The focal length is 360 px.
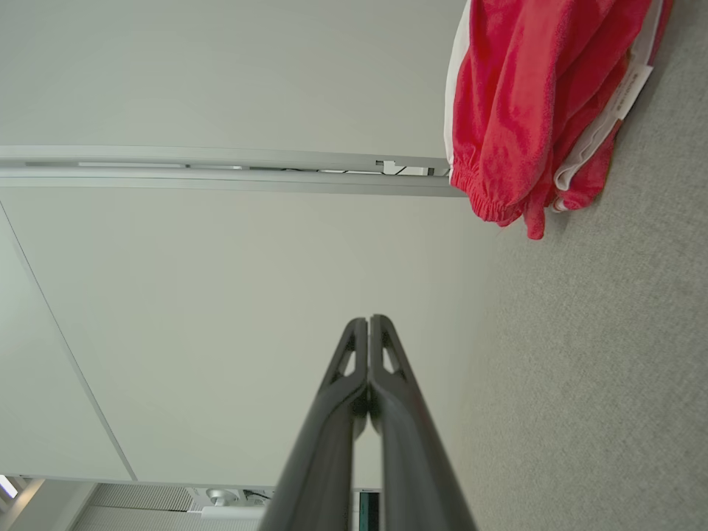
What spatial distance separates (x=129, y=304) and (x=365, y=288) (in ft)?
1.590

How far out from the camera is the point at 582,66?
167mm

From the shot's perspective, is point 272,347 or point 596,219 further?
point 272,347

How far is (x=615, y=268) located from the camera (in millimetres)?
188

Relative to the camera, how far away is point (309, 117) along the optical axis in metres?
0.581

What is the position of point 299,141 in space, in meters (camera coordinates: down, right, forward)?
(-0.205, -0.090, 0.600)

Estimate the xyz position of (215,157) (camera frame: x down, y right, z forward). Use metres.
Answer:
(-0.180, -0.230, 0.605)

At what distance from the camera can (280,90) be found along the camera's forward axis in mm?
563

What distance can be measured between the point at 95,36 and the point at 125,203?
26.1 centimetres

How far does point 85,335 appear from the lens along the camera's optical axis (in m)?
0.782

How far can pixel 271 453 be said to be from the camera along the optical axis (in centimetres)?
96.6

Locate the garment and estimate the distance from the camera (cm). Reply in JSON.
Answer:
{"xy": [527, 96], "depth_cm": 18.1}

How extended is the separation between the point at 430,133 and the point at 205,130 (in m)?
0.367

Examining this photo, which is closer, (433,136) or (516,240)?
(516,240)

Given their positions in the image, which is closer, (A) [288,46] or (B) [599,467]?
(B) [599,467]

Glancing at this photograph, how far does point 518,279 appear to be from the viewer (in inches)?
12.82

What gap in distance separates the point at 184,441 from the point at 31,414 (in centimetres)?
38.6

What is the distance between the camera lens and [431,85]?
560 millimetres
